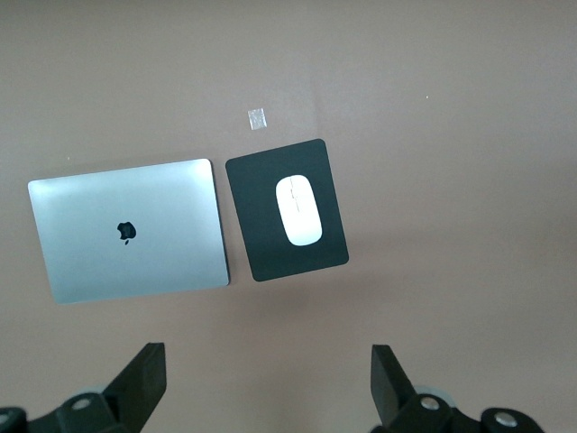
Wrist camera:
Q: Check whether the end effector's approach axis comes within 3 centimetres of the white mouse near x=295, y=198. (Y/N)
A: N
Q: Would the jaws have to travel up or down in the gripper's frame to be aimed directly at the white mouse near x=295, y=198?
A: up
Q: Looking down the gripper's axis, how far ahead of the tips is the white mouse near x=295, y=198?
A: 40.7 centimetres
